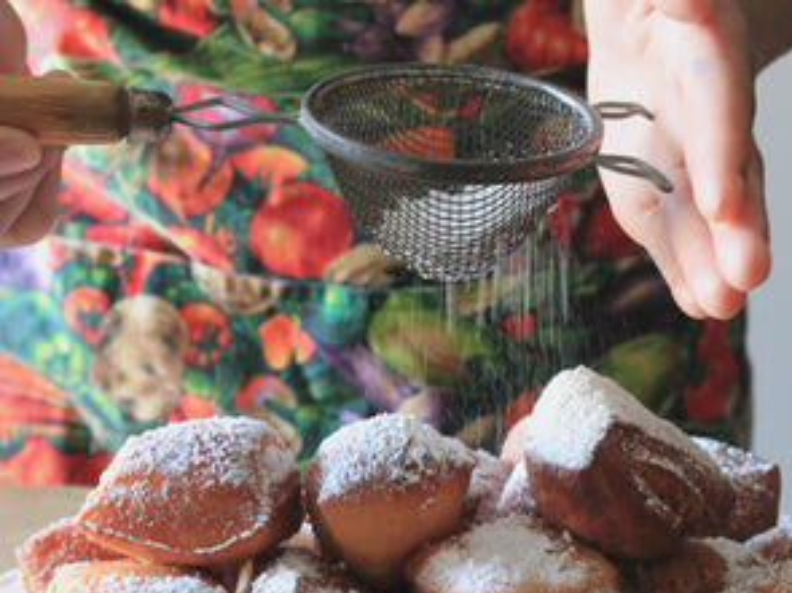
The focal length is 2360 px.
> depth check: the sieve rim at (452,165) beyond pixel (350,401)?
no
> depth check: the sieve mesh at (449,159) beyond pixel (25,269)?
no
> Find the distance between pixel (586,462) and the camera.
Roughly 0.727m.
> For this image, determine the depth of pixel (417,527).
Around 0.733m.
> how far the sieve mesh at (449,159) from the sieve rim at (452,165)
Around 0.042m.
